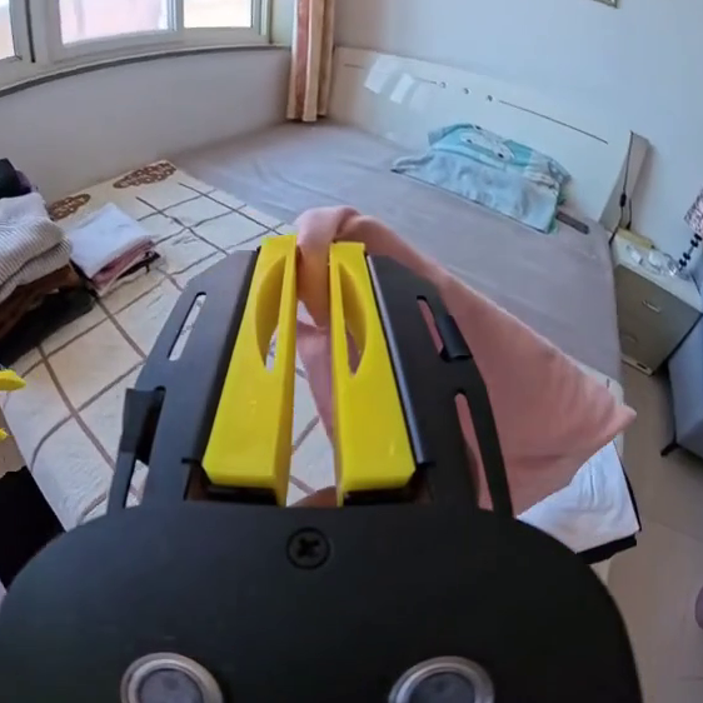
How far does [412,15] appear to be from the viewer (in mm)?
1534

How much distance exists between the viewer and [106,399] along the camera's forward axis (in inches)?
25.56

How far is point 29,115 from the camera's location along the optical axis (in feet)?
2.616

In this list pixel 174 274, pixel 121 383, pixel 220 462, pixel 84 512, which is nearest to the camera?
pixel 220 462

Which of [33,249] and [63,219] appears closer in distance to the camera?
[33,249]

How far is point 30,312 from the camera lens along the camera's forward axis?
0.637m

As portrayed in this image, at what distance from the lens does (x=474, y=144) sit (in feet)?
5.352

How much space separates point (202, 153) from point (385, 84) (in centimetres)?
134.0

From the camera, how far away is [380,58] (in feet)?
5.944

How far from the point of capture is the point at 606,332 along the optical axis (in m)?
1.050

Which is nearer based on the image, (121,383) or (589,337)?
(121,383)

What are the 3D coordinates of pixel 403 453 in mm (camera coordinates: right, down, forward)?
(10, 20, 69)

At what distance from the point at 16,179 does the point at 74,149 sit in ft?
1.818

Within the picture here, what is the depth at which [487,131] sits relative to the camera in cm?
176.4

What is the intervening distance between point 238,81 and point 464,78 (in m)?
1.407

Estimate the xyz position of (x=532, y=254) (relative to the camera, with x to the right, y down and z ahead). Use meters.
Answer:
(0.759, -0.370, 1.320)

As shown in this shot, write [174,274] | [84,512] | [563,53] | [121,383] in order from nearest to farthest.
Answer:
[84,512], [121,383], [174,274], [563,53]

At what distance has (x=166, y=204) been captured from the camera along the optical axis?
1187mm

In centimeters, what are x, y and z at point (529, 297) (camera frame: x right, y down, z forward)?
(61.3, -16.4, 111.6)

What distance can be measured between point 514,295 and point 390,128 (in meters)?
1.652

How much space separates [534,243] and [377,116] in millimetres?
1462

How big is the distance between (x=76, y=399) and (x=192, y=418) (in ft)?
2.664
